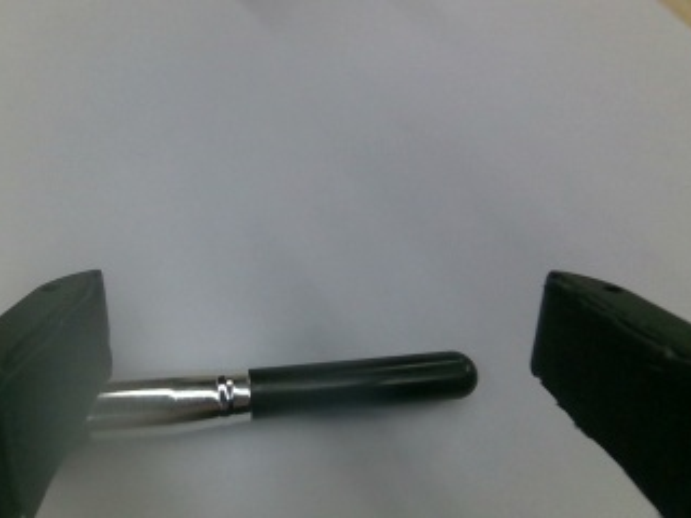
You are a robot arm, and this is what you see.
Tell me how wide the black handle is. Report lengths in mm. To grasp the black handle, the gripper must open about 14 mm.
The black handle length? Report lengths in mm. A ruler laid along the black handle would read about 76 mm.
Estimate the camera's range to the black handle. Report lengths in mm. Looking through the camera, the black handle is about 153 mm away.
